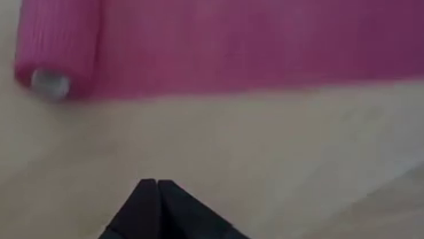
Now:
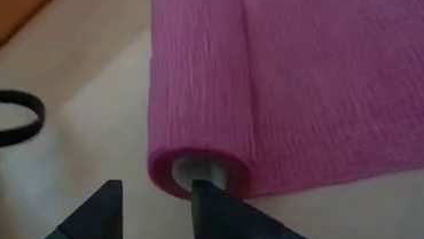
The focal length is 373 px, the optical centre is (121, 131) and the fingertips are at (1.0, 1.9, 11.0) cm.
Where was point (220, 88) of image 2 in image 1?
[76, 21]
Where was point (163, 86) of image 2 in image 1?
[33, 11]
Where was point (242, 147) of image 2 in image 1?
[82, 66]
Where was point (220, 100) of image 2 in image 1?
[75, 30]
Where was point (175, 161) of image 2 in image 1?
[36, 69]
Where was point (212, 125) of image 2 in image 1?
[64, 49]
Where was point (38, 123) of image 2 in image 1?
out of view
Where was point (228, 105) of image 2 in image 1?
[80, 34]
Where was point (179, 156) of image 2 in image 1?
[39, 67]
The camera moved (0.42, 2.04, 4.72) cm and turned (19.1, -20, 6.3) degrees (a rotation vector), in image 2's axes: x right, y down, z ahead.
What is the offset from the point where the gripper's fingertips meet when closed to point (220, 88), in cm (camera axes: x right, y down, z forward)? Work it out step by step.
In image 1: (76, 21)
Lens distortion: small
Corrected for the turn = (76, 21) rotated by (-19.1, 20, -6.3) degrees = (203, 147)
Parallax in y = 147 - 88 = 59 px
Pixels from centre = 147 - 131 = 16 px
Depth = (focal length * move down - pixels from centre * move ahead) / parallax = (373 * 2.04 - 16 * 4.72) / 59 = (760.92 - 75.52) / 59 = 685.4 / 59 = 11.6 cm
Right of the camera = (x - centre x) * depth / focal length = (220 - 121) * 11.6 / 373 = 3.1 cm
Down from the camera = (y - centre y) * depth / focal length = (88 - 131) * 11.6 / 373 = -1.3 cm
From the fingertips = (right, down, depth) - fingertips = (3.1, -1.3, 11.6) - (1.0, 1.9, 11.0) = (2.1, -3.2, 0.6) cm
Would closing now pinch that exact spot? no
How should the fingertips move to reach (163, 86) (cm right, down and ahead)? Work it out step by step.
In image 1: (33, 11)
Lens distortion: small
Corrected for the turn = (33, 11) rotated by (-19.1, 20, -6.3) degrees = (162, 144)
Parallax in y = 144 - 86 = 58 px
Pixels from centre = 144 - 131 = 13 px
Depth = (focal length * move down - pixels from centre * move ahead) / parallax = (373 * 2.04 - 13 * 4.72) / 58 = (760.92 - 61.36) / 58 = 699.56 / 58 = 12.1 cm
Right of the camera = (x - centre x) * depth / focal length = (163 - 121) * 12.1 / 373 = 1.4 cm
Down from the camera = (y - centre y) * depth / focal length = (86 - 131) * 12.1 / 373 = -1.5 cm
From the fingertips = (right, down, depth) - fingertips = (1.4, -1.5, 12.1) - (1.0, 1.9, 11.0) = (0.4, -3.4, 1.1) cm
Would closing now pinch that exact spot? no
